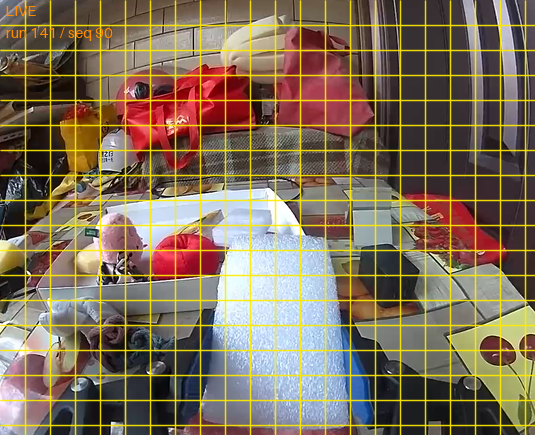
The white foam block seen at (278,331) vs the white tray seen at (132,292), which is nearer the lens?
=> The white foam block
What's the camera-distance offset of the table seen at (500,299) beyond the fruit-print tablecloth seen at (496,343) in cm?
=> 4.4 centimetres
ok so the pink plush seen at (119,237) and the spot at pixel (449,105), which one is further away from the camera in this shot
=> The spot at pixel (449,105)
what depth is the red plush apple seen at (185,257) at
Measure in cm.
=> 24.6 centimetres
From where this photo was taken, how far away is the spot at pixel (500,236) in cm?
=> 46.3 centimetres
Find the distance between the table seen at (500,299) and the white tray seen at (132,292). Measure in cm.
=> 36.9 centimetres
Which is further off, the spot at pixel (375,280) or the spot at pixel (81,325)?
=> The spot at pixel (375,280)
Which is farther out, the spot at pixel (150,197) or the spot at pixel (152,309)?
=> The spot at pixel (150,197)
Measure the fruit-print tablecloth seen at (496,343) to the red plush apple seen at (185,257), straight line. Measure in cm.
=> 29.9 centimetres
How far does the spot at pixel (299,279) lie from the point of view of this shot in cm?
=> 11.3 centimetres
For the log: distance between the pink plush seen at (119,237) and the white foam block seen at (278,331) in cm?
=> 24.3 centimetres
